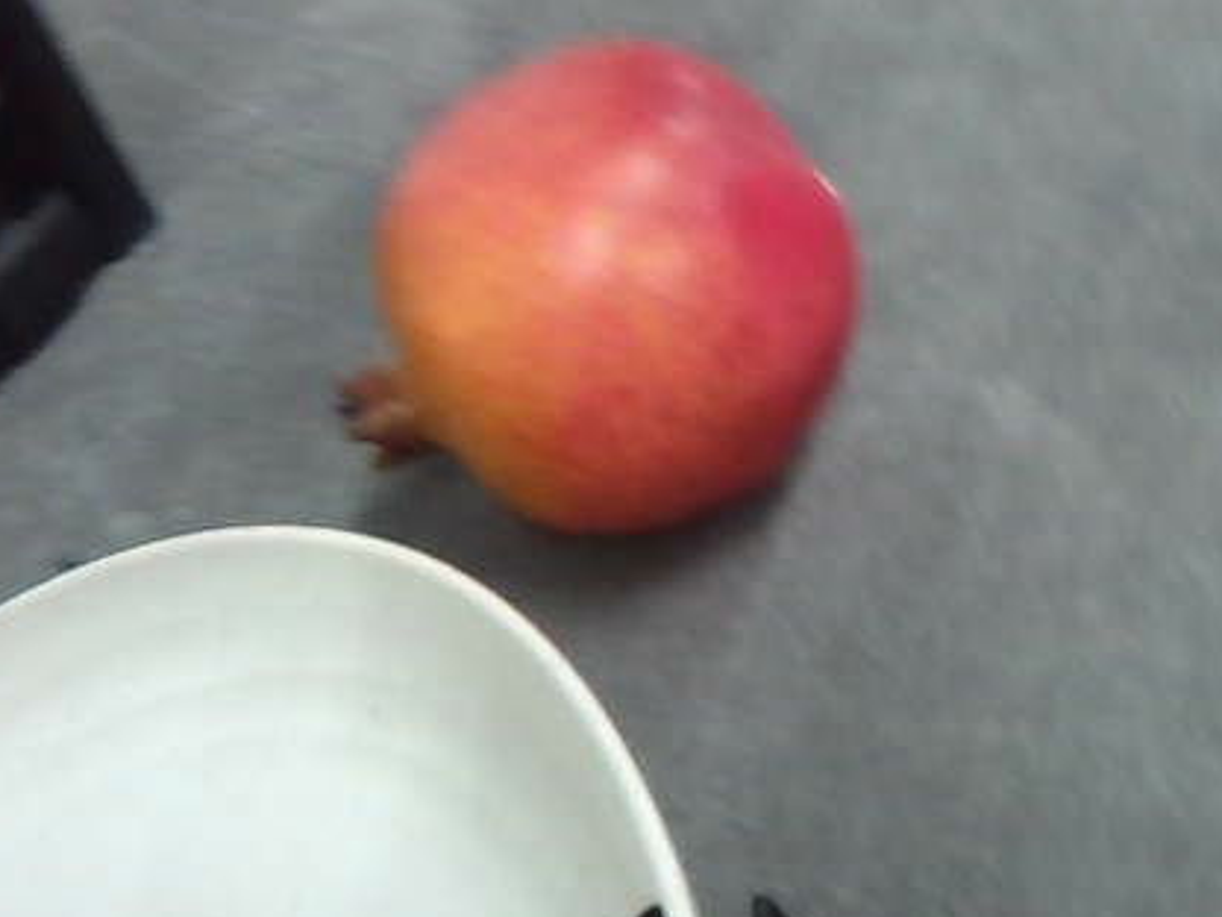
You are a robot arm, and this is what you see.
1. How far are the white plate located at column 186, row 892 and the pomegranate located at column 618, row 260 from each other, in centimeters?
~10.7 cm
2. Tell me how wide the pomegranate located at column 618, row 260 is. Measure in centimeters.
~7.8 cm
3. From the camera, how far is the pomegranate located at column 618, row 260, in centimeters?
~19.6 cm
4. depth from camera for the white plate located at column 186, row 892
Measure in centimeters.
~18.0 cm
